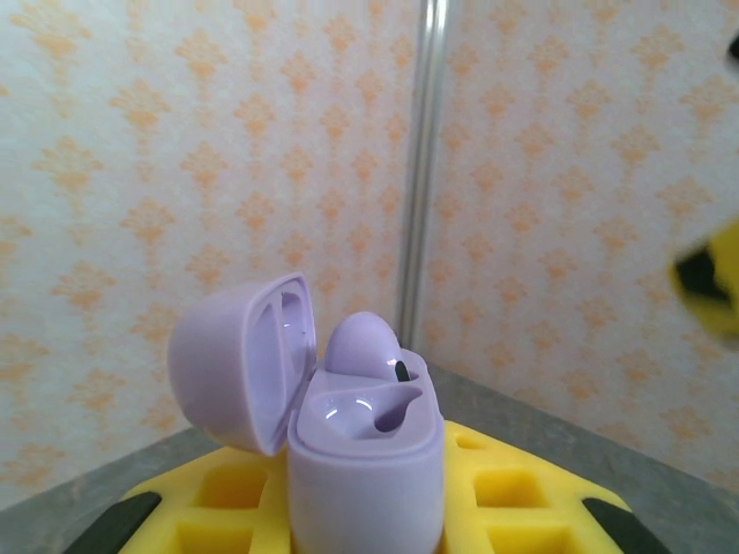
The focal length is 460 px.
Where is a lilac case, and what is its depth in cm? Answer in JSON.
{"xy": [388, 421], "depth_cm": 7.0}
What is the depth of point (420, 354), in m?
0.928
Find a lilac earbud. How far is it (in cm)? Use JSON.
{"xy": [363, 349], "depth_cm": 7.6}
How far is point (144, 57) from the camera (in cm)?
46.5
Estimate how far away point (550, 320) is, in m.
0.738
